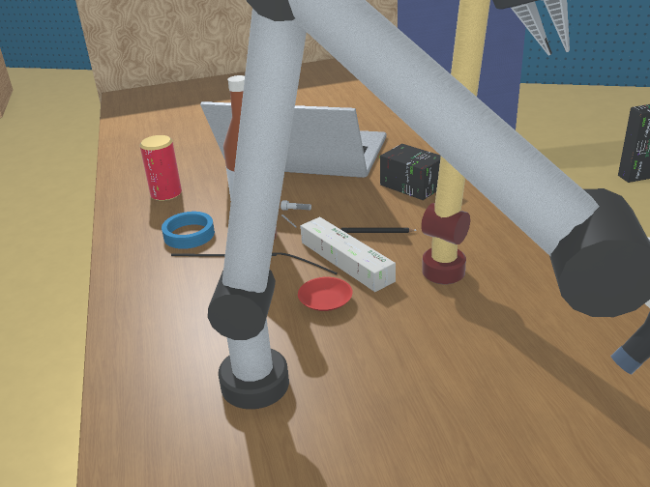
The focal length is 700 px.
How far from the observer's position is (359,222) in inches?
51.31

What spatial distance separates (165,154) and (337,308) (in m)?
0.527

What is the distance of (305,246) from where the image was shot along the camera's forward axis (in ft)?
4.077

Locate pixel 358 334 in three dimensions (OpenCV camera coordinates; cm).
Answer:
(4.9, 13.5, 103.1)

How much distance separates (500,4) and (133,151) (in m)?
0.891

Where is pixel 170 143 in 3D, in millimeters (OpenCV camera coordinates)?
(-307, -200, 1373)

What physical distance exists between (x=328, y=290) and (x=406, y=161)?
14.36 inches

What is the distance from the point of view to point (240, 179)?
0.754 metres

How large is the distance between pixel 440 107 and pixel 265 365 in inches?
18.18

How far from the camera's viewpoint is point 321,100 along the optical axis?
6.072ft

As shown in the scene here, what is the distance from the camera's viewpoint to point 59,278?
8.234 ft

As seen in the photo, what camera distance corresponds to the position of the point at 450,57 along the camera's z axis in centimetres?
282.1

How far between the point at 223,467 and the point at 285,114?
1.408 ft

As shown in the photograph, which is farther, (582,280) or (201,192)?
(201,192)

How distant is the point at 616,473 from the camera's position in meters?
0.805

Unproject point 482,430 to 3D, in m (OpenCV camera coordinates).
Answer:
(0.193, 0.230, 0.867)

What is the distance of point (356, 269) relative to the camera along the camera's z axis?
1.136m

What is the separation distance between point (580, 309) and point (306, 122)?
2.897 ft

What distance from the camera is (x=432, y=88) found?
1.897 feet
